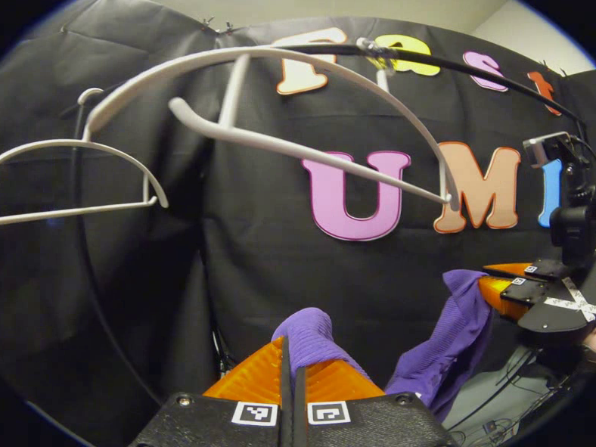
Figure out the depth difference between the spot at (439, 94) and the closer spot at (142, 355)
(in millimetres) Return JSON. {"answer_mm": 77}
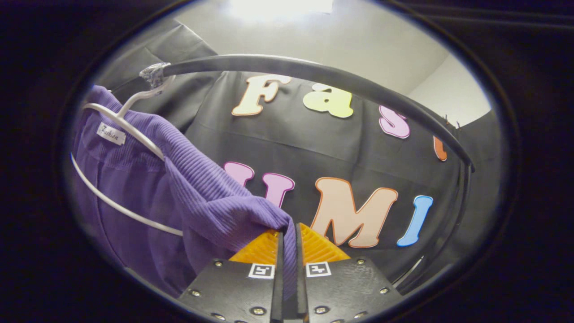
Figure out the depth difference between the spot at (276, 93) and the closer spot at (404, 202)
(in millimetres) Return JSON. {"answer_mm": 187}
